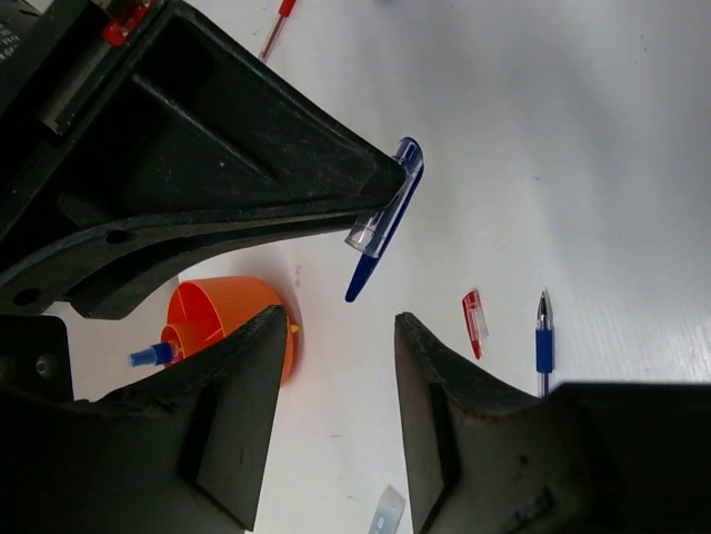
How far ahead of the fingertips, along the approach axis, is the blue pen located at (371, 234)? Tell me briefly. It's 1.0 cm.
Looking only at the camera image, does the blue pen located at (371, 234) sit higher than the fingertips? Yes.
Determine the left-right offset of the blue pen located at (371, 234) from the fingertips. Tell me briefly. Approximately 1.1 cm right.
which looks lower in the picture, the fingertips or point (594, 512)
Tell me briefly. Point (594, 512) is lower in the picture.
